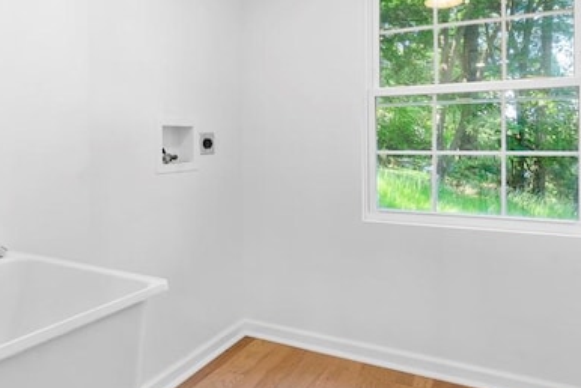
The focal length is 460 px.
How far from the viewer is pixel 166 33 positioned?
218cm

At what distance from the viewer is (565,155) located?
2048 millimetres

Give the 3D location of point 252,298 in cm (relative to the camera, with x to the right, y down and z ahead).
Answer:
(-22, 61, 285)

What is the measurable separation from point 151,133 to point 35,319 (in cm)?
101

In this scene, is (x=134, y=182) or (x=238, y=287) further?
(x=238, y=287)

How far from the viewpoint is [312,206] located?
261cm

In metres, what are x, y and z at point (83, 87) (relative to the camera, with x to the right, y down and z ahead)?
(-0.74, -0.38, 1.65)

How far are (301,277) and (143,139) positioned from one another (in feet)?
3.86

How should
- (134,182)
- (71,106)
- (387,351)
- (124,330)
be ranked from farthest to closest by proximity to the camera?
(387,351) > (134,182) > (71,106) > (124,330)

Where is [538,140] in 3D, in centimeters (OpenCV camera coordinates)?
(114, -25, 209)

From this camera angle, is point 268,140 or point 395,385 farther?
point 268,140

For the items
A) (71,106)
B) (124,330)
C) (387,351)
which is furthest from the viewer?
(387,351)

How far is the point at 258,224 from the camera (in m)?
2.79

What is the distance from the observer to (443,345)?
91.8 inches

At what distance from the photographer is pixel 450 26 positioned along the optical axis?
2218mm

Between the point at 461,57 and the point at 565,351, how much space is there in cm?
141

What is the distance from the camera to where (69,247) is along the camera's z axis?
5.39 ft

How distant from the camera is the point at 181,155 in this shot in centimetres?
238

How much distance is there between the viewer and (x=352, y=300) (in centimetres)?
254

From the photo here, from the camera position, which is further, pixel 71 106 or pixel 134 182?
pixel 134 182

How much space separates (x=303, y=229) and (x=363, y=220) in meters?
0.36

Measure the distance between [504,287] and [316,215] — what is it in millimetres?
1000

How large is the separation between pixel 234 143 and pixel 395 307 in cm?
126
